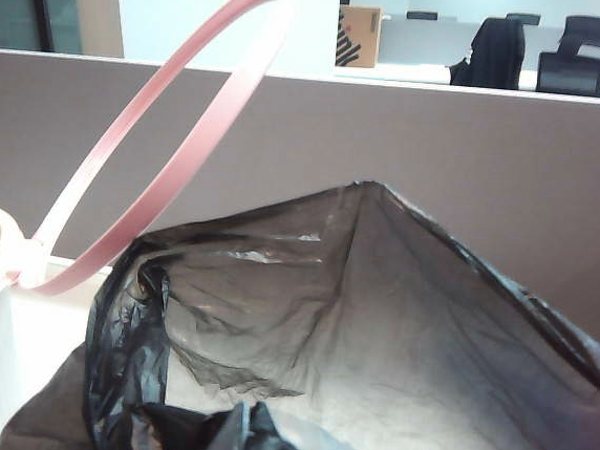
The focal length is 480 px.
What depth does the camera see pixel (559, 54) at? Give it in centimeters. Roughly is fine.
289 cm
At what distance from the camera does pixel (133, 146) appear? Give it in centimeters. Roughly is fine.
67 cm
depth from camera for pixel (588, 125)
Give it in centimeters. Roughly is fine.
52 cm
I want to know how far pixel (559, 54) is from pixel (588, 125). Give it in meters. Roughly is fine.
2.83 m
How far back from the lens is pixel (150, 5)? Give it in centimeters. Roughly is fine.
186 cm
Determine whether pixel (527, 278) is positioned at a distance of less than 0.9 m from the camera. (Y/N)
Y
